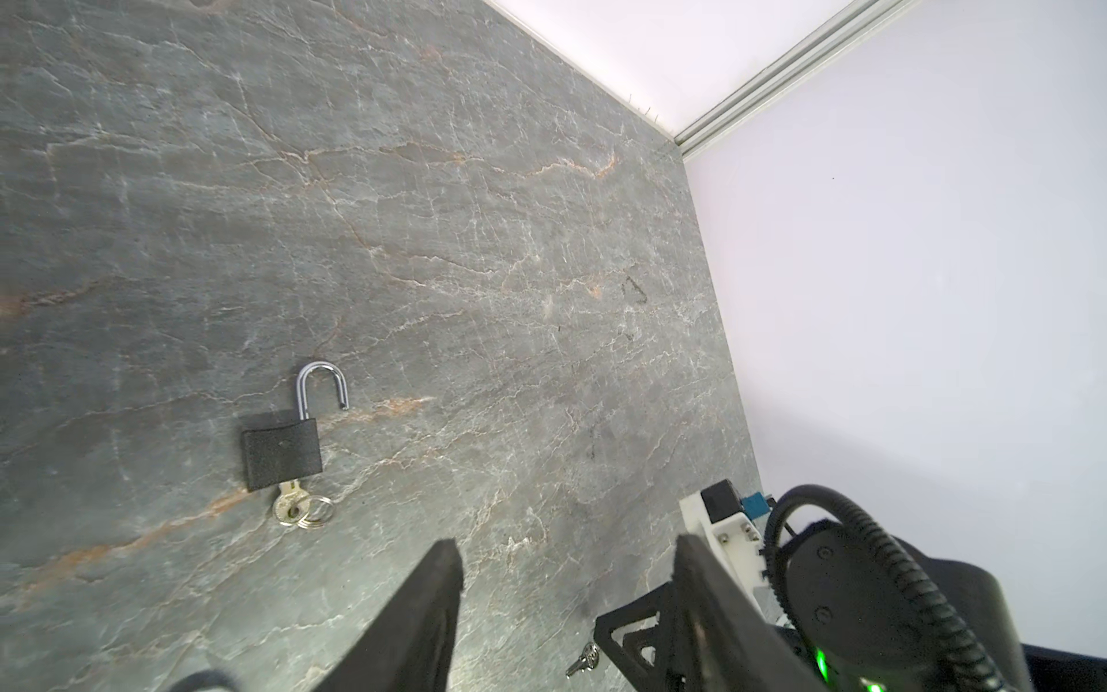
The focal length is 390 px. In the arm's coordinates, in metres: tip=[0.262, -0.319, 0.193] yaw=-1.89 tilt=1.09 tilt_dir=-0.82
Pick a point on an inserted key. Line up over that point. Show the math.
Inserted key: pixel (290, 506)
Spot straight below the gripper: (337, 546)
Gap right in the image: about -0.028 m
Gap up in the image: about 0.018 m
Image right, in the arm's axes = (cos(yaw), sin(yaw)) = (cos(-1.89), sin(-1.89)) = (-0.314, -0.949)
Image up, in the arm's axes = (-sin(yaw), cos(yaw)) = (0.949, -0.314)
Move = gap right * image right + gap up * image up = -0.028 * (-0.314, -0.949) + 0.018 * (0.949, -0.314) = (0.026, 0.021) m
New position = tip + move = (0.262, -0.319) + (0.026, 0.021) = (0.288, -0.298) m
Distance to move = sqrt(0.026^2 + 0.021^2) = 0.033 m
Lined up to begin with (within 0.02 m)? 0.033 >= 0.02, so no
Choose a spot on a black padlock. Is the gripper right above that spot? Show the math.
Black padlock: pixel (281, 451)
Spot straight below the gripper: (337, 546)
Gap right in the image: about -0.038 m
Gap up in the image: about 0.042 m
Image right, in the arm's axes = (cos(yaw), sin(yaw)) = (cos(-1.89), sin(-1.89)) = (-0.314, -0.949)
Image up, in the arm's axes = (-sin(yaw), cos(yaw)) = (0.949, -0.314)
Move = gap right * image right + gap up * image up = -0.038 * (-0.314, -0.949) + 0.042 * (0.949, -0.314) = (0.052, 0.023) m
New position = tip + move = (0.262, -0.319) + (0.052, 0.023) = (0.314, -0.296) m
Distance to move = sqrt(0.052^2 + 0.023^2) = 0.057 m
Lined up (within 0.02 m)? 0.057 >= 0.02, so no
